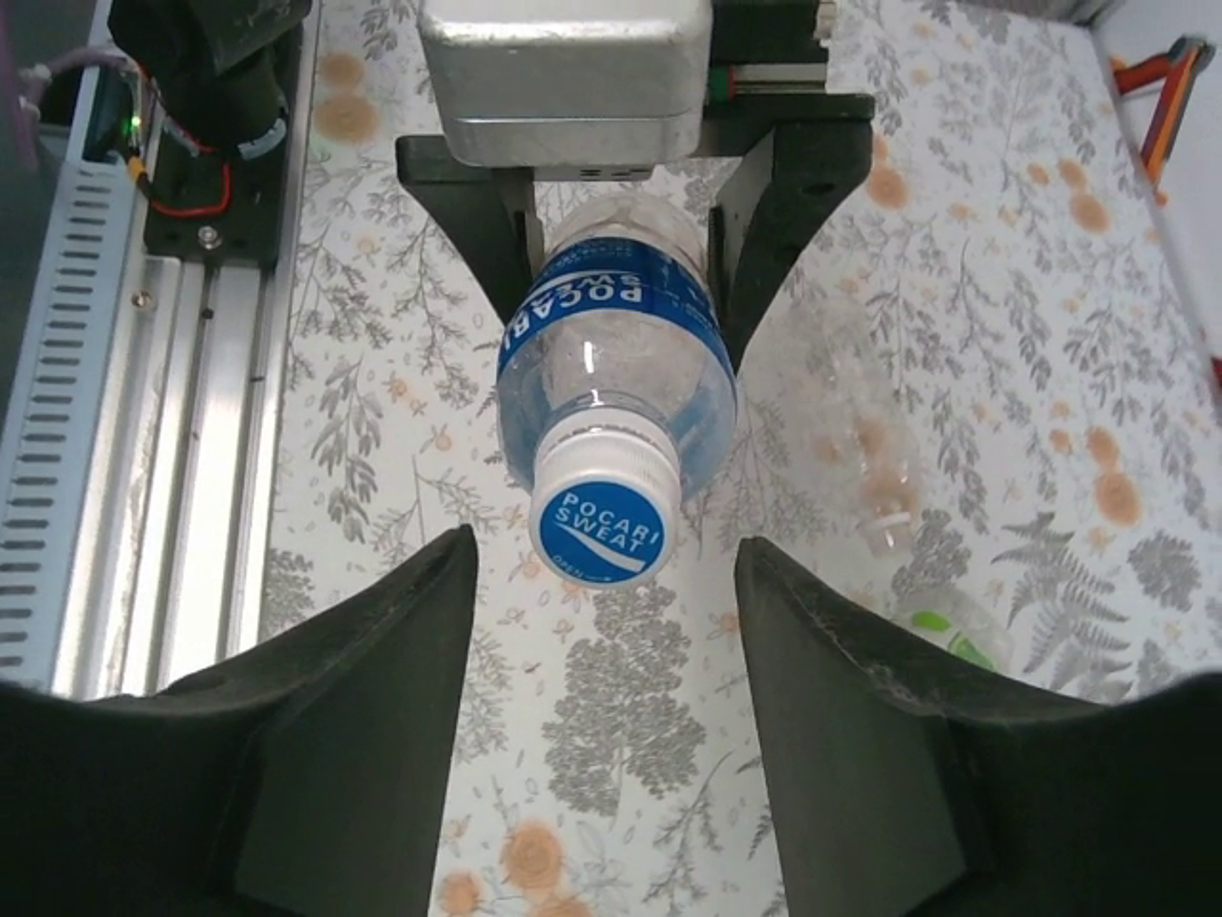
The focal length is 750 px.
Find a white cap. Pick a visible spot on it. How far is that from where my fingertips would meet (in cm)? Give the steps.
Where the fingertips would meet: at (605, 552), depth ≈ 14.9 cm
White cap: at (608, 491), depth ≈ 14.1 cm
Forward = object depth - fingertip depth = 14.1 - 14.9 = -0.8 cm
Right of the fingertips ≈ 0.1 cm
Down from the fingertips ≈ -1.2 cm
Straight-line distance = √(forward² + right² + down²) = √((-0.8)² + 0.1² + (-1.2)²) = 1.4 cm
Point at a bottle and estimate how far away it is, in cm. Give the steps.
Pixel: (617, 392)
Edge pixels: (499, 420), (730, 362)
Apparent size = √((730 - 499)² + (420 - 362)²) = 238 px
True size ≈ 5.7 cm
Distance from the camera = focal length × true size / apparent size = 750 × 5.7 / 238 = 18.0 cm
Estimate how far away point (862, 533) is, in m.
0.485
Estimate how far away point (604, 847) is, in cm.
38.6
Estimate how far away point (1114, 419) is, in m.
0.575
